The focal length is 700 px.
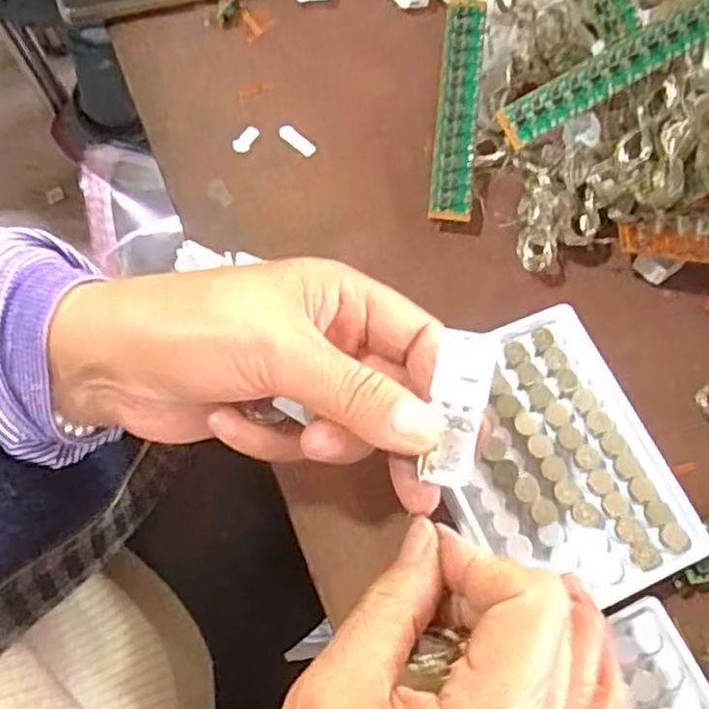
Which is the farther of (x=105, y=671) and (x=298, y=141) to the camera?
(x=298, y=141)

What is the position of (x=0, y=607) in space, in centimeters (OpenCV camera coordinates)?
(-13.4, 9.6, 26.3)

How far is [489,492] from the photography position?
31.1 cm

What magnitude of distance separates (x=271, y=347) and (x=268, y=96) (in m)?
0.23

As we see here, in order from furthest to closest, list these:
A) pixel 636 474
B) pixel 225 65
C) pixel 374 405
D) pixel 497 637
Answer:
pixel 225 65
pixel 636 474
pixel 374 405
pixel 497 637

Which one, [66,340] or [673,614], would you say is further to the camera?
[673,614]

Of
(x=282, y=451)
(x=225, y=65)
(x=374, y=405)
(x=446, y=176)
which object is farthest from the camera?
(x=225, y=65)

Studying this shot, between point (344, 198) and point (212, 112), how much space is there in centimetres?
9.4

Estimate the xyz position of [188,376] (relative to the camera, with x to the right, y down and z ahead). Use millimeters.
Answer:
(-55, 7, 235)

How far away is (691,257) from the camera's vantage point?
0.36 metres

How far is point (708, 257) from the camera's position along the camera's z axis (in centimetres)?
35.7

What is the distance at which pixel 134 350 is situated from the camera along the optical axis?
235mm

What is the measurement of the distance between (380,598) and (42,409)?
0.14 m

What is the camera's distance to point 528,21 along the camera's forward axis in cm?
40.1

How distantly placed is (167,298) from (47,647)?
193mm

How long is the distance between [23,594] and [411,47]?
0.36 m

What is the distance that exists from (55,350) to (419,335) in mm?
129

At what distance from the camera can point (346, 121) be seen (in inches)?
16.08

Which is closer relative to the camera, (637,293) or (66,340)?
(66,340)

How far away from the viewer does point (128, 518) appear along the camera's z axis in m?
0.37

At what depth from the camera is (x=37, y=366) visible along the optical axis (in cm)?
24.6

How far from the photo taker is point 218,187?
1.250 ft

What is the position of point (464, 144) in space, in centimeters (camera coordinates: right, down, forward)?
(5.9, -11.4, 38.5)
